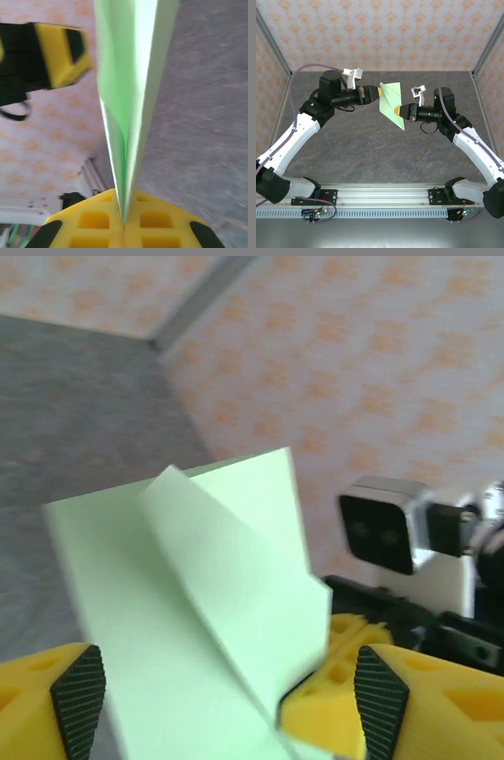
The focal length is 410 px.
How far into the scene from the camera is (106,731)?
396mm

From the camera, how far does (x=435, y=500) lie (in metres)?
0.197

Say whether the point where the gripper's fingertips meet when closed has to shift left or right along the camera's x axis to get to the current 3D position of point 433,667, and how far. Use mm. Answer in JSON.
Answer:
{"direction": "right", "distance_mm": 39}

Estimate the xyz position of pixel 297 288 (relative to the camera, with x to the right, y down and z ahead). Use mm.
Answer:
(76, -371, 700)

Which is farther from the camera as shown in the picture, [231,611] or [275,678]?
[275,678]

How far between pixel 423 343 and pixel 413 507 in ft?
1.761

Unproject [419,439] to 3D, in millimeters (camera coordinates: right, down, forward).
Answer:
(261, -106, 662)

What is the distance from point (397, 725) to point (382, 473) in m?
0.659

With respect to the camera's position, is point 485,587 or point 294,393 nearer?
point 485,587

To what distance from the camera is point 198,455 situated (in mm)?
733

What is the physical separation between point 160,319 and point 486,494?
2.446 feet

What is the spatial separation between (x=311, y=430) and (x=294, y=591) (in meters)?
0.612

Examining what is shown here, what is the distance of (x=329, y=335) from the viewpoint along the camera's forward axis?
69.3 cm

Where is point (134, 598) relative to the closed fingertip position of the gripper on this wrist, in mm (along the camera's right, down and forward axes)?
(-33, -5, 40)

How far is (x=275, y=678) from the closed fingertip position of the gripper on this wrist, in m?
0.081

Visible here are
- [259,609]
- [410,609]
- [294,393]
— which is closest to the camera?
[259,609]

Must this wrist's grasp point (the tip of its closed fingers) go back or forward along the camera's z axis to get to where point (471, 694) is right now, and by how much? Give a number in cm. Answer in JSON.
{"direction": "back", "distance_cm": 2.0}

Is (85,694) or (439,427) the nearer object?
(85,694)

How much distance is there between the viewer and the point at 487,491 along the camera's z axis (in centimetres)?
20.1

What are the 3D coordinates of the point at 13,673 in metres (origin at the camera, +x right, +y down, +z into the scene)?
(-0.043, 0.030, 0.072)

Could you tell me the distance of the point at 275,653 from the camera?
16.2 centimetres

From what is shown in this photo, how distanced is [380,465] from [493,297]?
10.69 inches

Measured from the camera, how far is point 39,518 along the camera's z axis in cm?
44.3

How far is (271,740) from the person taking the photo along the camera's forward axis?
176mm

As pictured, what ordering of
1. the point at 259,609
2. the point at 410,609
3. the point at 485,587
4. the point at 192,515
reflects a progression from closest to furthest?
the point at 192,515
the point at 259,609
the point at 410,609
the point at 485,587

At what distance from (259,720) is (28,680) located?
0.403 feet

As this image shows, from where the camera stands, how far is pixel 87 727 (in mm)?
84
